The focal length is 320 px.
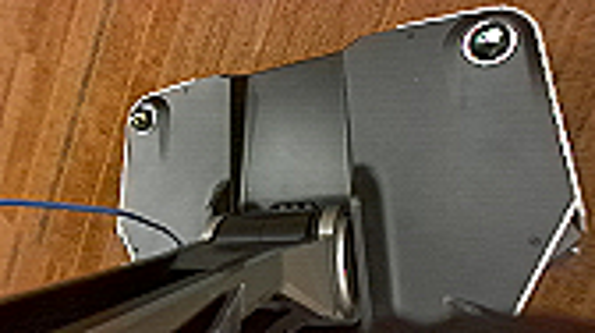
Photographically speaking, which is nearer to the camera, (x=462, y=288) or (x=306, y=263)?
(x=306, y=263)

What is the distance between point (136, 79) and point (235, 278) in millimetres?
925

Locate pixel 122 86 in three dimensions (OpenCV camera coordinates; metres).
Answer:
(-0.534, -0.244, 0.977)

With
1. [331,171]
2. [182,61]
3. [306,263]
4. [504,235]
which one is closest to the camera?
[306,263]

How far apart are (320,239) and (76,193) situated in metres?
1.024

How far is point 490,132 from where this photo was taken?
369 millimetres

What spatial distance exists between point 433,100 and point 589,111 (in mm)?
359

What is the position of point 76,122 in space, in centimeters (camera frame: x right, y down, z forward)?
(-72.4, -14.6, 104.9)

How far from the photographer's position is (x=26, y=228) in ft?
3.749

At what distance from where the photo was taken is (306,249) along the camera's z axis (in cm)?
28.5

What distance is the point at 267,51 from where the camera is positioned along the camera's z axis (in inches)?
31.56

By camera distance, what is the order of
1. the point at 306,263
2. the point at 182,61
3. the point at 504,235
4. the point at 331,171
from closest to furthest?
the point at 306,263, the point at 504,235, the point at 331,171, the point at 182,61

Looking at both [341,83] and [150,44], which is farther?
[150,44]

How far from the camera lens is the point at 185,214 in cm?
50.8

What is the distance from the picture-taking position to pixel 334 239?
32.5 cm

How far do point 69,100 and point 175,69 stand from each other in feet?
1.491

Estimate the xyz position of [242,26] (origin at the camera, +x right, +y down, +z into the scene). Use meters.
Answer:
(-0.141, -0.363, 0.829)

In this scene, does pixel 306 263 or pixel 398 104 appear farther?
pixel 398 104

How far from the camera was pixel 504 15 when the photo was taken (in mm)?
378

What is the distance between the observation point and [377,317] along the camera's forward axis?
36.2cm

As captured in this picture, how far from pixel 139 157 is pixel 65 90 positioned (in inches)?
29.86

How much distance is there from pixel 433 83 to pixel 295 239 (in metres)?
0.258

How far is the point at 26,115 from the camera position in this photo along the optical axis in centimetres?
114.8
